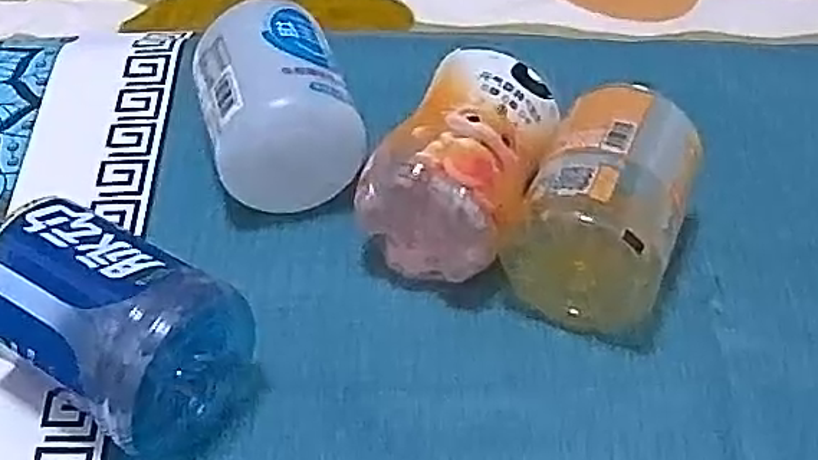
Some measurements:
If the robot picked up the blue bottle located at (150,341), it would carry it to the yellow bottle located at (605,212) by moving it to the right in the frame.
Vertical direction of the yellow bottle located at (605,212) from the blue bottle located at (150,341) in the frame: up
